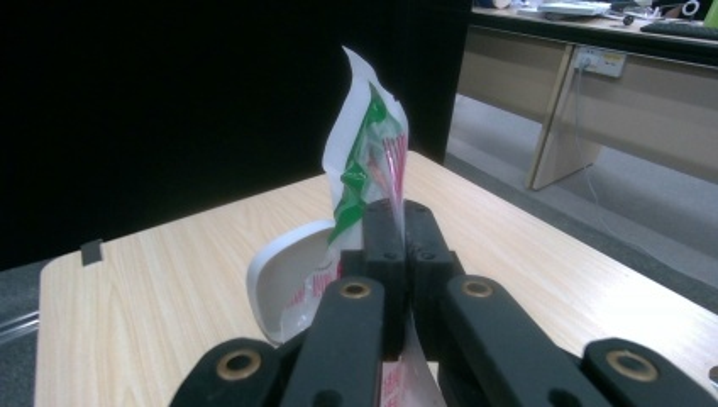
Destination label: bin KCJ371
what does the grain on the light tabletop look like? It has a pale wood-grain pattern.
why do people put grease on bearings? Grease cuts friction and wear and helps keep out dirt and moisture.
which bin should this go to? It should go to bin KCJ371.
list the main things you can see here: A black gripper, a plastic wrapper with green and pink-red print, a white curved container-like object, a light wood table, and a desk with a power outlet in the background.
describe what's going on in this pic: A black gripper is closed on a crinkled printed plastic wrapper above a light wood table, with a whitish curved object beside it and a desk behind.
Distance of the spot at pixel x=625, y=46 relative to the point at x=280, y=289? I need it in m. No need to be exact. Roughly 1.38 m
